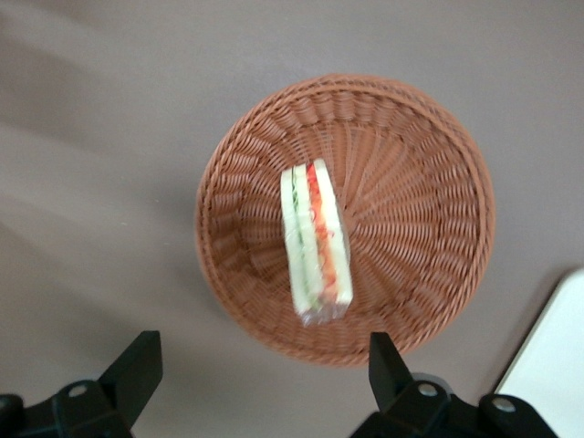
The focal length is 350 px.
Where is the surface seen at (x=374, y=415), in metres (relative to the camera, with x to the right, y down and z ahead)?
(0.020, 0.047, 0.087)

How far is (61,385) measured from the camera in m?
0.447

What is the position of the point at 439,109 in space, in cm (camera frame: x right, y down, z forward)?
(13.3, -10.4, 32.2)

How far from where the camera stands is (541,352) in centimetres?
42.3

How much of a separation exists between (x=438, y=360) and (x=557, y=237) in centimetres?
19.9

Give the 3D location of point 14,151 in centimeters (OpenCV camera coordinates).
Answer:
(-31.3, -8.0, 39.3)

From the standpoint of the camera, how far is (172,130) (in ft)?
1.265

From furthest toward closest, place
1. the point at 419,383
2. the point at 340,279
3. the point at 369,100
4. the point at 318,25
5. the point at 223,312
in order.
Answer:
the point at 223,312, the point at 318,25, the point at 369,100, the point at 340,279, the point at 419,383

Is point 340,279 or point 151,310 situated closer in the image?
point 340,279

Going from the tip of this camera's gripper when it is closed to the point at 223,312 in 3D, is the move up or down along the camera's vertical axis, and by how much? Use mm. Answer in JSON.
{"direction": "down", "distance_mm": 54}

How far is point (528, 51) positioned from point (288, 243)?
1.049 feet

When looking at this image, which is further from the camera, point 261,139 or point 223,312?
point 223,312

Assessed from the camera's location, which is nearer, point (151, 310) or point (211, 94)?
point (211, 94)

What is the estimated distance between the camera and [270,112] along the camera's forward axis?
0.327 metres

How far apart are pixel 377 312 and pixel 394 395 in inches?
11.81

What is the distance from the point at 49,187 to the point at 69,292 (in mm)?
126

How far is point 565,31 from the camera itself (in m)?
0.361

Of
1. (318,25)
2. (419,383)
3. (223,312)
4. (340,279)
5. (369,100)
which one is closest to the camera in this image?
(419,383)

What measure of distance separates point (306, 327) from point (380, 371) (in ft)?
0.915

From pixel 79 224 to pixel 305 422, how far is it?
1.206 ft

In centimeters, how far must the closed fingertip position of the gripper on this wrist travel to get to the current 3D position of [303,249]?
14.5

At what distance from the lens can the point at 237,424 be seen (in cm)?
45.3

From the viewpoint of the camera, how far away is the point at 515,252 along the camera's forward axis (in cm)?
40.5

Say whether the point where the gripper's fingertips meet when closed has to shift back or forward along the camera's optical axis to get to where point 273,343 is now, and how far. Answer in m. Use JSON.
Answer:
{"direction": "forward", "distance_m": 0.208}

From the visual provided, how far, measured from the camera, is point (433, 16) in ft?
1.181

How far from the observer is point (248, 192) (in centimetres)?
38.4

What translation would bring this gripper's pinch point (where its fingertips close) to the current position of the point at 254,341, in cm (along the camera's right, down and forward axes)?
(-3.7, 9.1, 26.8)
